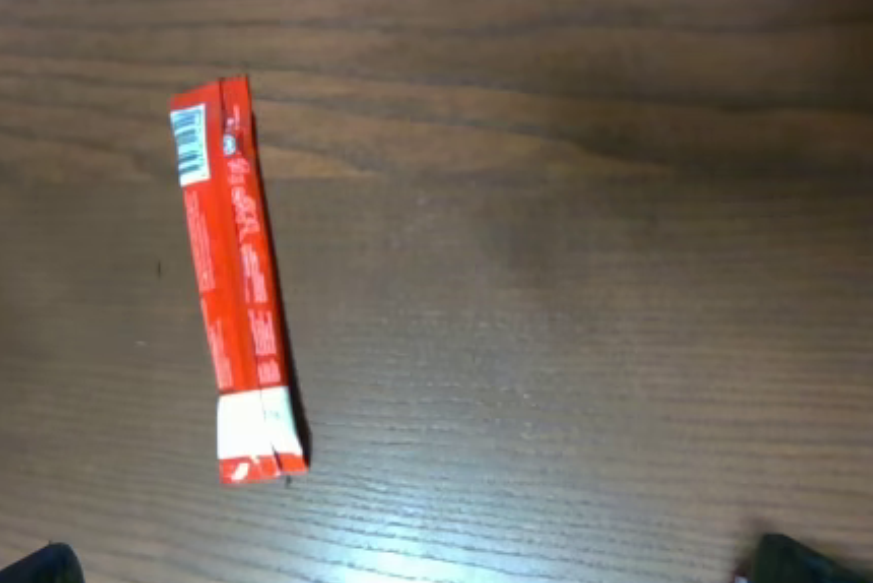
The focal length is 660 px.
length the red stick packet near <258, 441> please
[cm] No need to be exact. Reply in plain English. The span of the red stick packet near <258, 441> along its longest direction is 16 centimeters.
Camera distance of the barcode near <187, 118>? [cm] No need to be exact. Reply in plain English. The depth of the barcode near <187, 118> is 26 centimeters.
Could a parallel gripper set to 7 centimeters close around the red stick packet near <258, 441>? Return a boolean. true
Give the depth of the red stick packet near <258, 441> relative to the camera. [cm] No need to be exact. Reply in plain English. Relative to the camera, the red stick packet near <258, 441> sits at a depth of 25 centimeters.
